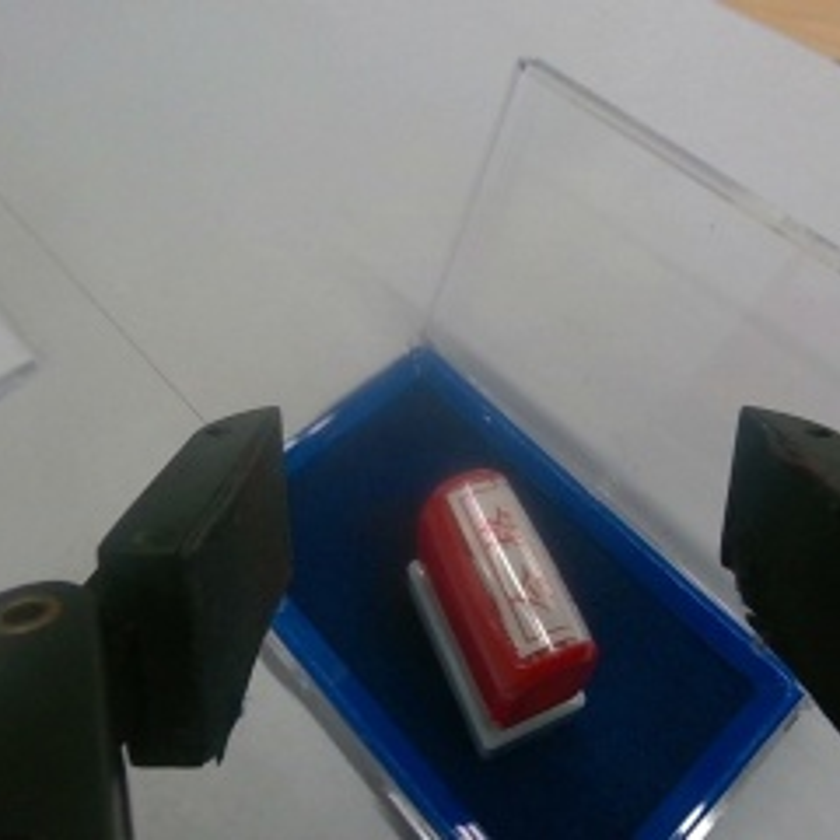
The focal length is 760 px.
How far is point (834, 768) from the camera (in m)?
0.181
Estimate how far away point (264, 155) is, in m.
0.289
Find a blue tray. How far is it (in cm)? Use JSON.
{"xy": [628, 775], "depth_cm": 16.5}
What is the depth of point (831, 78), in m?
0.315
